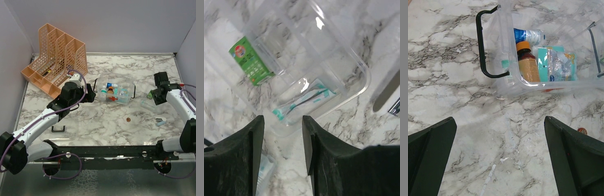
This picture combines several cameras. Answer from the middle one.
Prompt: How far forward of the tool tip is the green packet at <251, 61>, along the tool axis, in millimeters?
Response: 88 mm.

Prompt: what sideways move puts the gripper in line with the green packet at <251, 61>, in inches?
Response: Left: 1.7 in.

